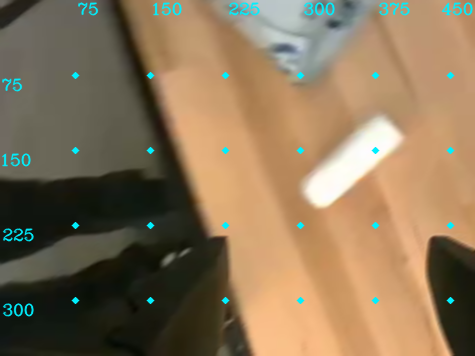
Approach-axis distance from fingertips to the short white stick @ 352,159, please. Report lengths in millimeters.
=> It's 199 millimetres.
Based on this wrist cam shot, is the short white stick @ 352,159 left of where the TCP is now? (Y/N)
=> N
